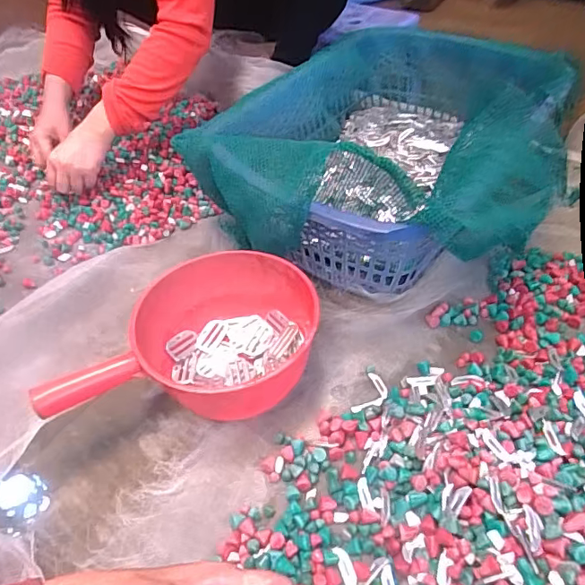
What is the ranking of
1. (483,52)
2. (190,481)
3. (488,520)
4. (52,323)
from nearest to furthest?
(488,520) < (190,481) < (52,323) < (483,52)

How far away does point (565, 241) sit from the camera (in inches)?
28.33

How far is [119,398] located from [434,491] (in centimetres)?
34.6

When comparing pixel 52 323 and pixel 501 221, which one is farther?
pixel 52 323

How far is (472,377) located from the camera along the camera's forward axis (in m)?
0.559

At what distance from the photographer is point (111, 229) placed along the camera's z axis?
0.766 m

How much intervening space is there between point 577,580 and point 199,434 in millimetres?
351

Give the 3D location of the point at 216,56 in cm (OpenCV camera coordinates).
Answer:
(-13.6, -41.9, 89.7)

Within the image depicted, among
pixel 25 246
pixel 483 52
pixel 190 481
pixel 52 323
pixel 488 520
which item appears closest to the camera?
pixel 488 520

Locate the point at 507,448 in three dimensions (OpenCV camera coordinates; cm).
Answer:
(19.7, 14.3, 46.6)

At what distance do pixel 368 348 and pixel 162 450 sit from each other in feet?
0.838

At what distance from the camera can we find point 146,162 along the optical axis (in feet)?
2.771

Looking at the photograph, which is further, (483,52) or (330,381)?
(483,52)

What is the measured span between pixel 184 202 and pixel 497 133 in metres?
0.460

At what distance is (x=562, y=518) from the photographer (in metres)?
0.410

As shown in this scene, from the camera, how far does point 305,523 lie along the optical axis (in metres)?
0.459

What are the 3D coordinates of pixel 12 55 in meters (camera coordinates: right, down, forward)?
(-0.659, -0.558, 1.185)

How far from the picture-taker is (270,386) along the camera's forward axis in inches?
19.12

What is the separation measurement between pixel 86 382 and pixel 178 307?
159 millimetres

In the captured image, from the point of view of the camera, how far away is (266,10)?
39.11 inches

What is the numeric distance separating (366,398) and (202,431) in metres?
0.181

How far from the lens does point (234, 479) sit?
494 millimetres

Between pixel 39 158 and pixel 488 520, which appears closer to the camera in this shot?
pixel 488 520
